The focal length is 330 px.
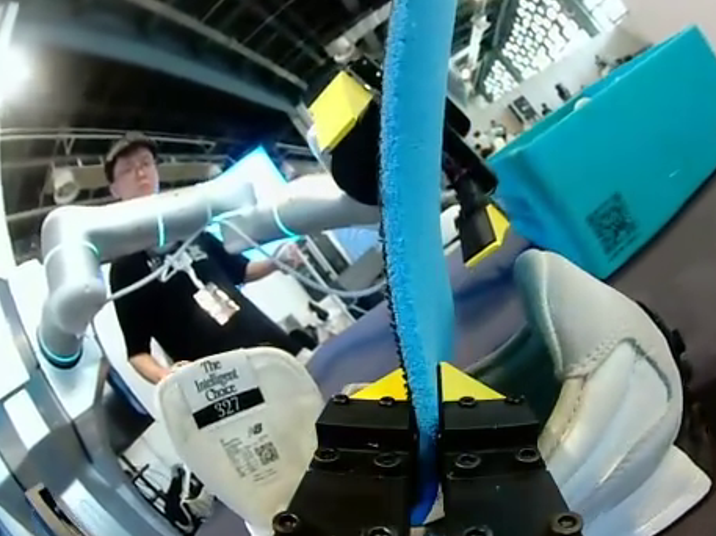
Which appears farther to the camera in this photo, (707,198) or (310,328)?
(310,328)

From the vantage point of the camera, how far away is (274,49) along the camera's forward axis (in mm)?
5242

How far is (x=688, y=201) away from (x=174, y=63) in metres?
5.980

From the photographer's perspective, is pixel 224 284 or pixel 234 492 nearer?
pixel 234 492

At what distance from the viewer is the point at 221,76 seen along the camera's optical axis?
16.231 ft

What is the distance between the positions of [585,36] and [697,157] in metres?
7.740

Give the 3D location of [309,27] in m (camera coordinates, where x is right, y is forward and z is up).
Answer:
(-1.203, 5.099, 4.525)

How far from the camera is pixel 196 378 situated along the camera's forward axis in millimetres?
126

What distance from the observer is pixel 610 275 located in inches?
9.07

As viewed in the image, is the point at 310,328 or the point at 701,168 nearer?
the point at 701,168

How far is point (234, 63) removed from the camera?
4903 mm

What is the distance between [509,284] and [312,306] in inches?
169.02

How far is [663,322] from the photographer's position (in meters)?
0.142

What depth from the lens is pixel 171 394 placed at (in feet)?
0.379

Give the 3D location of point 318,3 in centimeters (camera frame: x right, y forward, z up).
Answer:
(-101.0, 455.7, 467.1)

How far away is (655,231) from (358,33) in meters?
7.193

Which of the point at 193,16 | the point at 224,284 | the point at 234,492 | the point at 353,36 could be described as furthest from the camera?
the point at 353,36

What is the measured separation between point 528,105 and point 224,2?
6594 mm

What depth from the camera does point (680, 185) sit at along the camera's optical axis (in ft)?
0.616

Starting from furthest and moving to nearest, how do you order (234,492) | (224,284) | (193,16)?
(193,16) → (224,284) → (234,492)

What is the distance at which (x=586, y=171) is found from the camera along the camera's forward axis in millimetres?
211

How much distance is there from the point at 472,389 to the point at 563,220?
214 mm

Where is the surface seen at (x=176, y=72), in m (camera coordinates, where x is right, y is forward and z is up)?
(-3.215, 4.155, 3.023)
